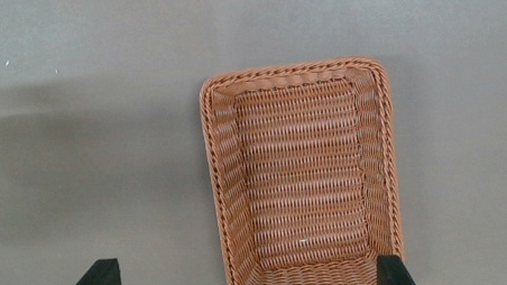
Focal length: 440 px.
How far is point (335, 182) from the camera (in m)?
0.63
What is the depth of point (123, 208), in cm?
65.3
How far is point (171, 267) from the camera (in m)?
0.66
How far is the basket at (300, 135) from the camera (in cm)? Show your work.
Real span ≈ 24.3 cm
Opposite edges: (214, 198), (395, 174)
Apparent span = √((395 − 214)² + (198 − 174)²) = 183 px
Distance from the camera = focal length × real span ÷ apparent span = 440 × 24.3 ÷ 183 = 58.4 cm
